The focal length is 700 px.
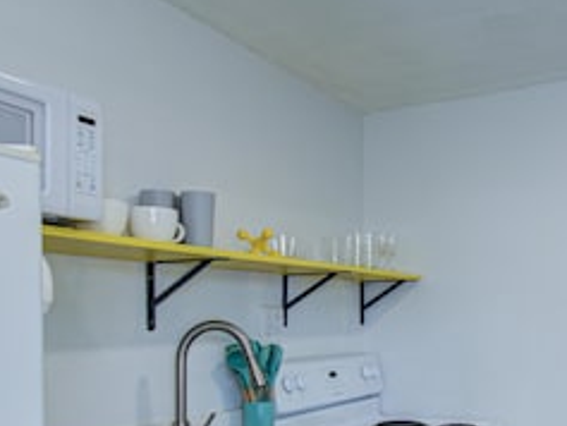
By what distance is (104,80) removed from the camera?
215cm

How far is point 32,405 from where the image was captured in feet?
3.28

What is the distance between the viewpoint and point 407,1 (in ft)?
7.29

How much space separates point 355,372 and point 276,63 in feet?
4.23

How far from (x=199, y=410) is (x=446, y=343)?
3.85ft

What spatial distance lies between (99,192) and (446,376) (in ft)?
6.04

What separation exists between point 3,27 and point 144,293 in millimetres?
778

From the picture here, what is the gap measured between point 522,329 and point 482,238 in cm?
44

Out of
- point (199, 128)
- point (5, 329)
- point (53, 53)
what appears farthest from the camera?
point (199, 128)

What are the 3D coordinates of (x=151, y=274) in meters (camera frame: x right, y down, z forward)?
(-0.36, 0.19, 2.19)

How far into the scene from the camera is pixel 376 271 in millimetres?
2750

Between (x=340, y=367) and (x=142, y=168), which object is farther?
(x=340, y=367)

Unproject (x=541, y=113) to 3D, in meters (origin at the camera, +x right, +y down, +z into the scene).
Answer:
(1.10, -0.43, 2.84)

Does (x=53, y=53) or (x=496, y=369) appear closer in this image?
(x=53, y=53)

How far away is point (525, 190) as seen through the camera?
9.34 feet

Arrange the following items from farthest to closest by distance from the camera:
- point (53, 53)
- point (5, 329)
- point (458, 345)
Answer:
1. point (458, 345)
2. point (53, 53)
3. point (5, 329)

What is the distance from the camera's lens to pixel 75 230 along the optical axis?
169 centimetres

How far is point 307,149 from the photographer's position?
9.81 feet

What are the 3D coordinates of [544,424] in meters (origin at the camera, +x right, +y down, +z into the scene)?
(1.07, 0.87, 2.66)

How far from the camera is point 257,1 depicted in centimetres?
231

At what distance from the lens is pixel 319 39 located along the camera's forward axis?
257cm

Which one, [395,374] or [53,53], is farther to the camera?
[395,374]

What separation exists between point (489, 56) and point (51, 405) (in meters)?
1.87
